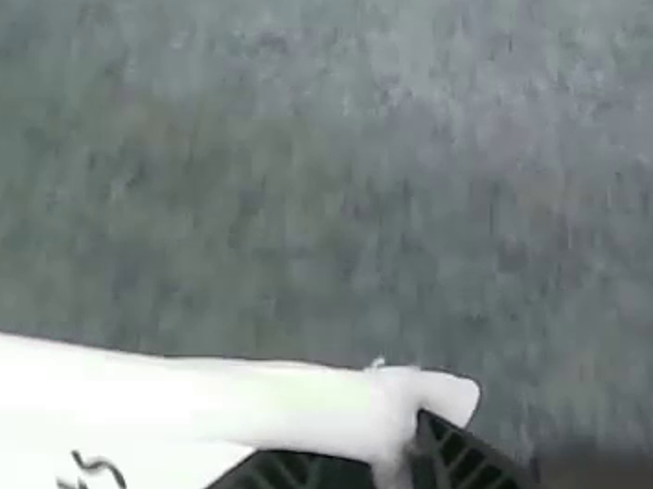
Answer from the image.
### please estimate depth for the spot at (74, 157)
I need it in cm. Round it. Format: JSON
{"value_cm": 31}

### Checking: how far is the spot at (194, 309) from my camera right now (cm)? Round it. Format: JSON
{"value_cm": 29}

### Along the viewing direction, how far away is the spot at (620, 124) (cm)? Round it. Format: JSON
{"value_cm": 30}

### i need the depth for the spot at (436, 19)
I need it in cm. Round it. Format: JSON
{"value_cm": 32}

### Could you work out the distance between the spot at (65, 116) and the spot at (350, 13) (cm)? Round it. Format: JSON
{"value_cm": 11}

### What depth does the camera see the spot at (65, 116) at (cm)? Round it. Format: JSON
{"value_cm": 31}

